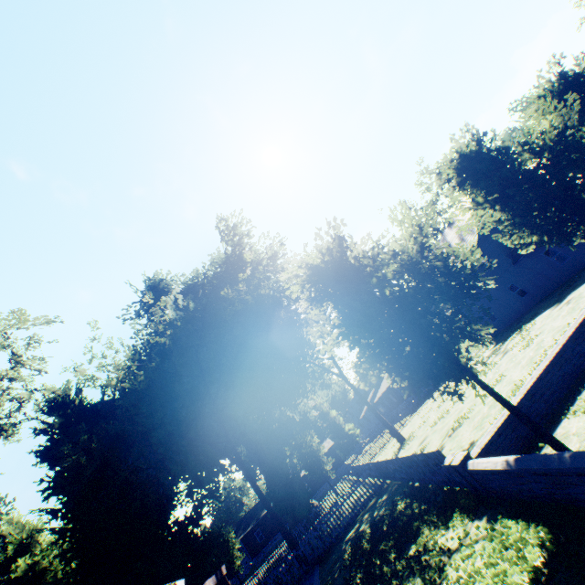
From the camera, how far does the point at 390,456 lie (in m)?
24.3

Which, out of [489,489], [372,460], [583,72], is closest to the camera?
[489,489]

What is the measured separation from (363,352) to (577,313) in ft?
41.9

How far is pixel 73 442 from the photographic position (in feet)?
82.4

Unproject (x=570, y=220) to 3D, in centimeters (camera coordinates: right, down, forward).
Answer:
(908, -234, 955)

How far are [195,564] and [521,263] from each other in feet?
114

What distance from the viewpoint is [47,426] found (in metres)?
27.9

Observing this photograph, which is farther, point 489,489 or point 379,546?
point 379,546

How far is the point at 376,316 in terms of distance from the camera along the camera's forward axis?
7.74m

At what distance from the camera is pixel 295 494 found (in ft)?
70.1

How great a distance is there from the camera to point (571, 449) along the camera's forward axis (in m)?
6.13

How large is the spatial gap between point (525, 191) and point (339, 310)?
8.03 meters

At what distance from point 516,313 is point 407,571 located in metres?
27.5

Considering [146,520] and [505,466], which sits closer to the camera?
[505,466]

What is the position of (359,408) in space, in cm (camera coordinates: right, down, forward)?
(1638, 2819, 7131)

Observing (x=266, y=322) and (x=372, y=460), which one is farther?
(x=372, y=460)

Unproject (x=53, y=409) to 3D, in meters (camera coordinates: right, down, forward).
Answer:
(-22.82, 11.21, 27.92)

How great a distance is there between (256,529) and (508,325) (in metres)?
47.9

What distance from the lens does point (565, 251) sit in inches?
836

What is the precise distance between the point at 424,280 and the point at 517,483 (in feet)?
14.4

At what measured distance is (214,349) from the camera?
23000 mm

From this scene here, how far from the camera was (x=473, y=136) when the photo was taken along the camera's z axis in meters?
10.5

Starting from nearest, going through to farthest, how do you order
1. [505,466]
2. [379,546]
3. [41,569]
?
[505,466] → [379,546] → [41,569]
